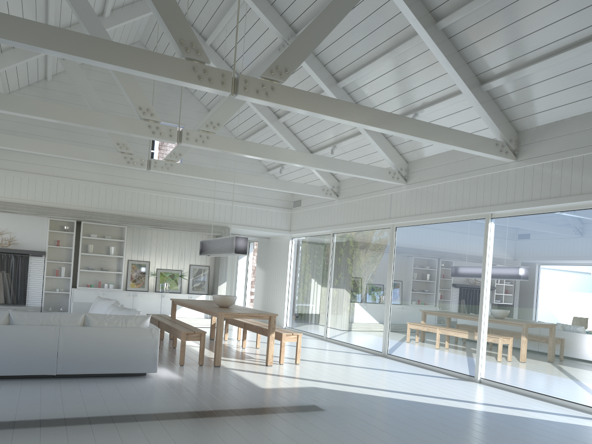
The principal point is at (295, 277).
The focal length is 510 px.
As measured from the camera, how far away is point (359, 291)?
10107mm

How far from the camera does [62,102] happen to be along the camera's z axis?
10.6m

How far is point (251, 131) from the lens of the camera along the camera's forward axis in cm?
1163

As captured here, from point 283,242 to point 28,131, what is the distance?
630cm

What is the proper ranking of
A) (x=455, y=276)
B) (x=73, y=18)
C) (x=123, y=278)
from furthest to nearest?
(x=123, y=278), (x=73, y=18), (x=455, y=276)

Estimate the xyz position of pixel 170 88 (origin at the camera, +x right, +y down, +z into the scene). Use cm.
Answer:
(-285, -433, 1162)

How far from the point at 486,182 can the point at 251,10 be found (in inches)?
181

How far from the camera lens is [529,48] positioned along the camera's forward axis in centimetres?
577

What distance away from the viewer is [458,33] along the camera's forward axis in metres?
6.17

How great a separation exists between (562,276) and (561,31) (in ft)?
9.05

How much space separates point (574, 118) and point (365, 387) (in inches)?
162

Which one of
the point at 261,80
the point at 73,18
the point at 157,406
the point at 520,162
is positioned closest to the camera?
the point at 157,406

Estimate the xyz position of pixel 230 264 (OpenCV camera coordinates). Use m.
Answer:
(-1.75, -0.36, 13.74)

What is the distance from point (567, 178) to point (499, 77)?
4.86 feet

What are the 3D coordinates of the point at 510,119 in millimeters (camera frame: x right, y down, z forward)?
(2853, -2106, 6769)

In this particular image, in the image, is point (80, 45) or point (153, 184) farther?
point (153, 184)

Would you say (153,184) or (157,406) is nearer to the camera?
(157,406)

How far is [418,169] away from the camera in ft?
28.5

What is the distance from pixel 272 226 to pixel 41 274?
17.5 ft

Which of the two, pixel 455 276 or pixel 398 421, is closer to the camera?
pixel 398 421

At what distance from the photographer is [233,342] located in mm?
9741

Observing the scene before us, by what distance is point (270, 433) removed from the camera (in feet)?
13.7

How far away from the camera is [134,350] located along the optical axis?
594 centimetres
